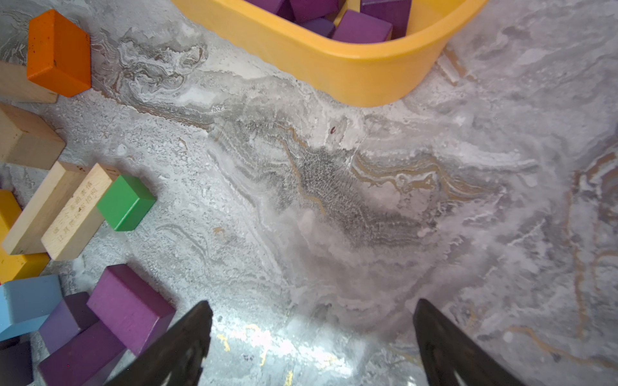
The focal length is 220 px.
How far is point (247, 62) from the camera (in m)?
0.177
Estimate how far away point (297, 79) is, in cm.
16.5
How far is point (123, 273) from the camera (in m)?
0.161
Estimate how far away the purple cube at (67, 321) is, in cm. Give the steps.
Physical size ≈ 2.7 cm
Opposite edges: (56, 306), (77, 335)
Size in the image = √((77 − 56)² + (335 − 306)²) = 36 px
Distance from the camera = focal length × physical size ÷ size in the image = 220 × 2.7 ÷ 36 = 16.5 cm
